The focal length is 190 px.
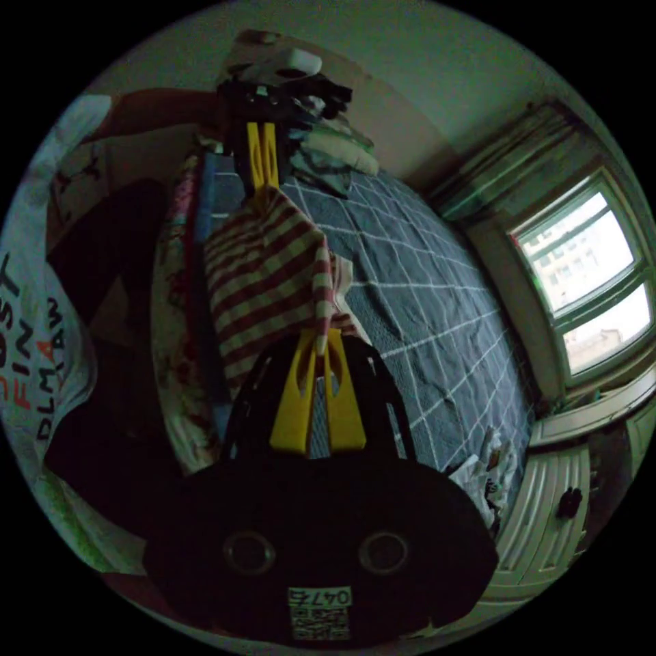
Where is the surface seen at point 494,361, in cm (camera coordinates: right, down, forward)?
(89.5, 15.8, 80.9)

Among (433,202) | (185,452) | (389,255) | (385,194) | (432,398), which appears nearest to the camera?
(185,452)

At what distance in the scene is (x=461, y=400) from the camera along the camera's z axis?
527 millimetres

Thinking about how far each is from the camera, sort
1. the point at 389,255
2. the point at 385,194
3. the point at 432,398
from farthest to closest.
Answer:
the point at 385,194, the point at 389,255, the point at 432,398

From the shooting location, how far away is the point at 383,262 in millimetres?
549

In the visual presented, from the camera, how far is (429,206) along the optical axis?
1.287m

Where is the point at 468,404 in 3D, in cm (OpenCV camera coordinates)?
(48.4, 25.1, 54.0)

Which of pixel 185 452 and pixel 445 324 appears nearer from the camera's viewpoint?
pixel 185 452

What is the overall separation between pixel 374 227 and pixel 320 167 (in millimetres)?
290

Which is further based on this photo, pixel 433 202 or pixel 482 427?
pixel 433 202

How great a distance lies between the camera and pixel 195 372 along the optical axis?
0.235 meters

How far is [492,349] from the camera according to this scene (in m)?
0.841

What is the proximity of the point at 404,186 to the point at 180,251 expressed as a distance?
1.600 metres

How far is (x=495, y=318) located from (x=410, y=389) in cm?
120.6

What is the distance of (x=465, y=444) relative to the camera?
0.463 m

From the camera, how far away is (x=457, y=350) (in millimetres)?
619

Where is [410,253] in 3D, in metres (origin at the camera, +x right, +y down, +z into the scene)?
(0.312, -0.303, 0.671)

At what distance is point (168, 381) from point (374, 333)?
406 millimetres

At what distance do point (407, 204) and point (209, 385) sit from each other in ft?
4.221

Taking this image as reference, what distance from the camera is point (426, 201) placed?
4.234ft

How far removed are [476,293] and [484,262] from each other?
718 mm

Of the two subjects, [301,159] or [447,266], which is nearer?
[301,159]

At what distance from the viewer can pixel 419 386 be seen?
0.450 meters
